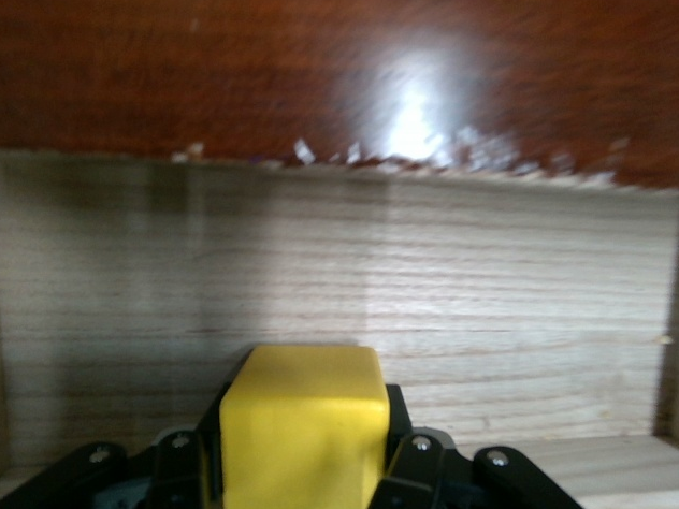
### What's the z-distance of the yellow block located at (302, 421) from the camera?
Approx. 123 millimeters.

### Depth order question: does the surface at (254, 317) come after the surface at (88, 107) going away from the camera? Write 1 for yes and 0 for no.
1

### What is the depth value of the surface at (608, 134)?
Approx. 91 millimeters.

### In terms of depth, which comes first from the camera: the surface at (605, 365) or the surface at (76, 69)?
The surface at (76, 69).

